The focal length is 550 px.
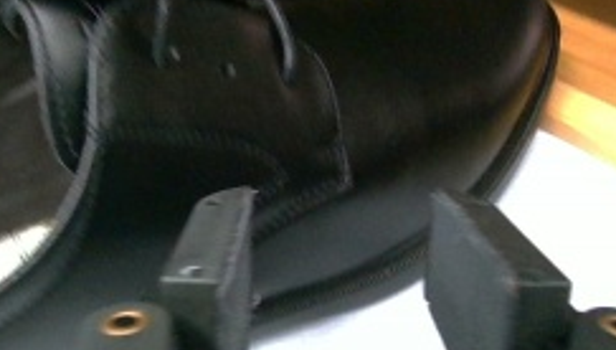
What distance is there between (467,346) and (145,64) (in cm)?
9.3

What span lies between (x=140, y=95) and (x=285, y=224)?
5.4 cm

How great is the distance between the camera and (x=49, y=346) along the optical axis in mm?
126

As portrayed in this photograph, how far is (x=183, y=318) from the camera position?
7.0 cm

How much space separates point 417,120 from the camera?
177 millimetres

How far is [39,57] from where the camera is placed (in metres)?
0.131

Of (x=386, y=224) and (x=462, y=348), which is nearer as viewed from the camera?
(x=462, y=348)

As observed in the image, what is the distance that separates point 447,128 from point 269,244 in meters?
0.072

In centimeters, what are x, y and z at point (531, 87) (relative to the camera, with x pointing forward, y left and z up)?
(21.2, -8.4, 3.3)

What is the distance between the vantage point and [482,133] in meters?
0.193

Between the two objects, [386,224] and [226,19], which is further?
[386,224]

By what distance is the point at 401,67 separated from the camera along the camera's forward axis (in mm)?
183

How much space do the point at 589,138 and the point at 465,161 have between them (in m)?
0.062

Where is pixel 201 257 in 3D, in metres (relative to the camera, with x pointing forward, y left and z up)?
(0.076, 0.015, -0.012)

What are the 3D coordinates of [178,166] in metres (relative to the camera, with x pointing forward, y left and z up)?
(0.133, 0.031, 0.002)

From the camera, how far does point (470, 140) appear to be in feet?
0.624

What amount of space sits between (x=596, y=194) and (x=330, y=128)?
0.370 feet

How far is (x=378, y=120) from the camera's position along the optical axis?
0.557 feet

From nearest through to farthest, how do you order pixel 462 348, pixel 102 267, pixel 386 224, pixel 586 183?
pixel 462 348
pixel 102 267
pixel 386 224
pixel 586 183

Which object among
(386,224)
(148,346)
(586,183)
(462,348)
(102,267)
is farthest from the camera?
(586,183)

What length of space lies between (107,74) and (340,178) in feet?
0.233

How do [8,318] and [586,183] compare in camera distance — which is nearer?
[8,318]

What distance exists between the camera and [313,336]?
0.185 meters
